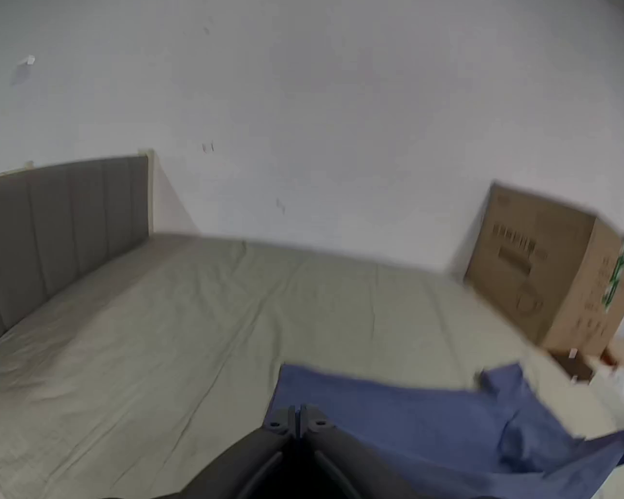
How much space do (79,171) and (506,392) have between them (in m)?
1.243

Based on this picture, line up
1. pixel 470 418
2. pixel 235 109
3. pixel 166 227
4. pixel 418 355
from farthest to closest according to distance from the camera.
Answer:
pixel 166 227, pixel 235 109, pixel 418 355, pixel 470 418

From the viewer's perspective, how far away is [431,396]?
1.423ft

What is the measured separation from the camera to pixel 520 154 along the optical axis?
1.053 m

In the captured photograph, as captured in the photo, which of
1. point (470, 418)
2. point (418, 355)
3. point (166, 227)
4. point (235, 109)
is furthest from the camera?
point (166, 227)

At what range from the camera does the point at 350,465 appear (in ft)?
0.189

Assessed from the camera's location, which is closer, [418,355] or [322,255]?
[418,355]

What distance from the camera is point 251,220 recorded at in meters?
1.144

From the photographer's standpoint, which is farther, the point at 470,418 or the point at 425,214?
the point at 425,214

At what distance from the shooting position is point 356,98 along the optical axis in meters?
1.007

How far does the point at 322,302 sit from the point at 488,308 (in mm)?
688

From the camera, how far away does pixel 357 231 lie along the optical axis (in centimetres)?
117.0

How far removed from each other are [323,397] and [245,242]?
0.837m

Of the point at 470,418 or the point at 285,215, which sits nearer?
the point at 470,418

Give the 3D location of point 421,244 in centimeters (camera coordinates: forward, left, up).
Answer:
(119.3, -49.4, 3.3)

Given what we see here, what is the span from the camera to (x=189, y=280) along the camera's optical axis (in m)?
0.735

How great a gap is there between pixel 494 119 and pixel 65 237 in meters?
1.676

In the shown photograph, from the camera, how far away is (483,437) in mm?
341

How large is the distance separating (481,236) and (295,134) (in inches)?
37.22

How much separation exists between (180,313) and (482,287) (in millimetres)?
1177

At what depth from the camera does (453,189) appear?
3.673 feet

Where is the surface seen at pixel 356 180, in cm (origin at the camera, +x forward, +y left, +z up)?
(110.8, -18.4, 28.6)

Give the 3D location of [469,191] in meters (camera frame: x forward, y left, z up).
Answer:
(1.120, -0.709, 0.285)
